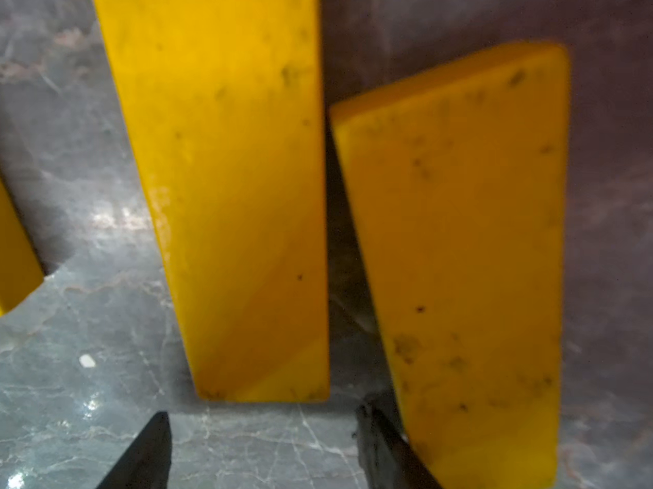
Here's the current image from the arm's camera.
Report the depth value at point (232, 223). About 57 mm
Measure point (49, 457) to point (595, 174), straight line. About 167 mm
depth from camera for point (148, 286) About 77 mm
